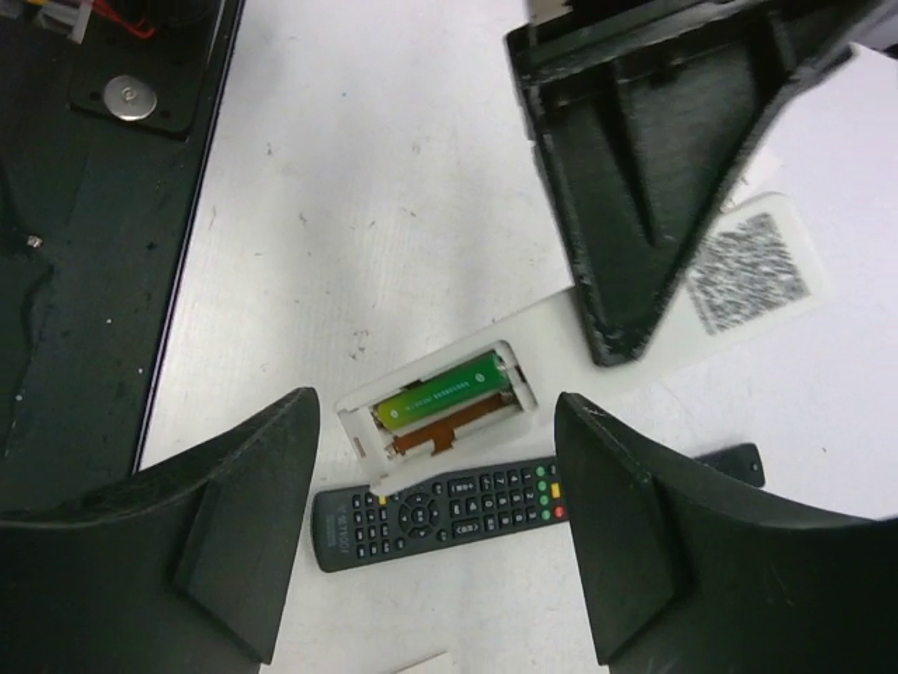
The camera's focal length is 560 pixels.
Question: Switching sharp focus from the slim black remote at (463,506) to the green battery at (481,375), should the focus distance move farther or nearer?
Answer: nearer

Question: Suppose the photo is turned upside down. Does the green battery at (481,375) end up nearer the bottom than the slim black remote at (463,506)?
Answer: yes

